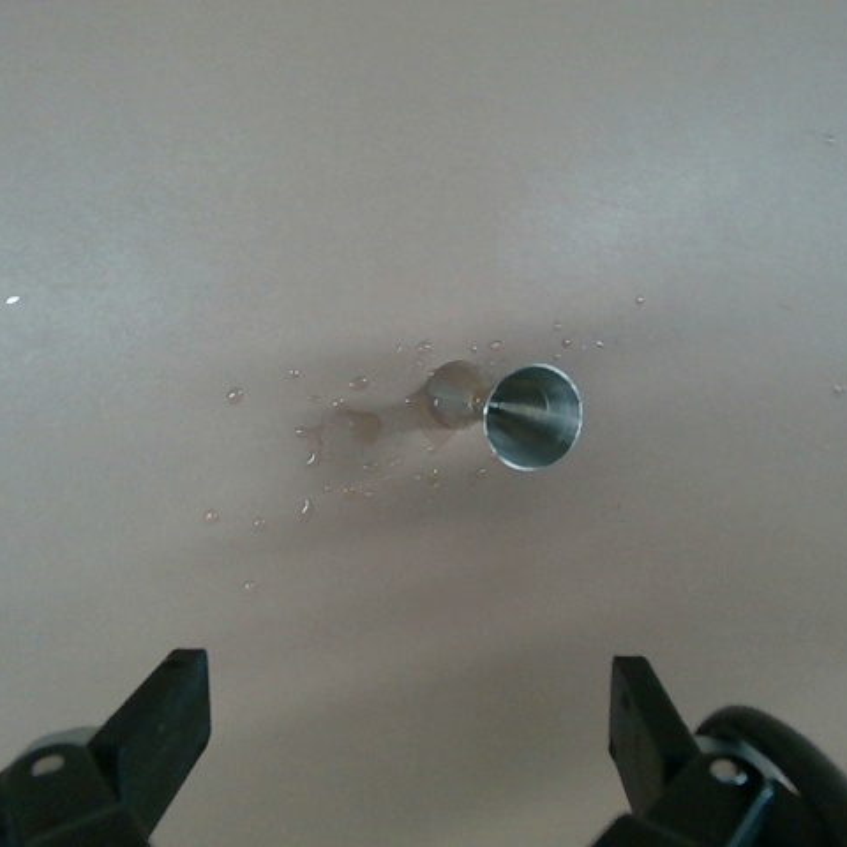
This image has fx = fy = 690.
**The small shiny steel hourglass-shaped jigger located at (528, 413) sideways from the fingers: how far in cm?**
4.4 cm to the right

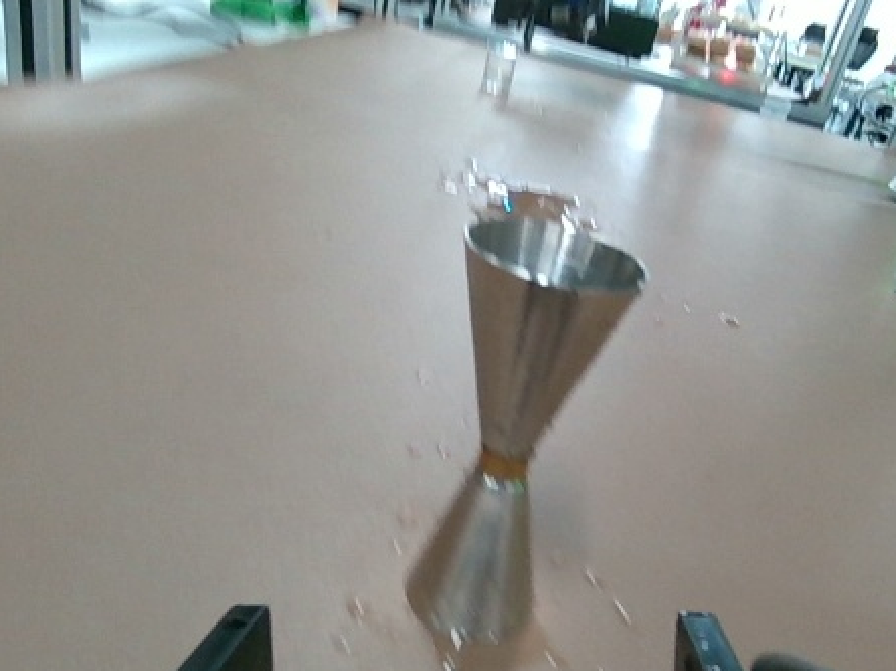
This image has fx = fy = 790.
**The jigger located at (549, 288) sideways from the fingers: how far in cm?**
1.6 cm to the right

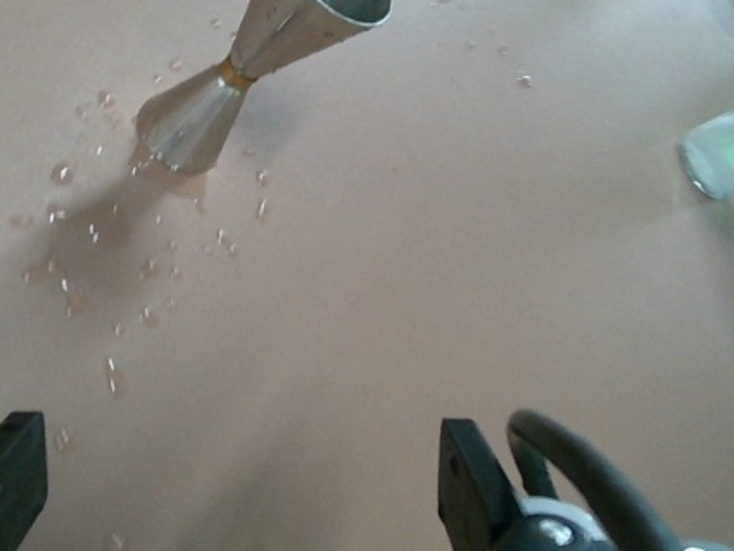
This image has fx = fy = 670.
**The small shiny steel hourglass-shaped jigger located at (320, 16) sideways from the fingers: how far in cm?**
2.1 cm to the right

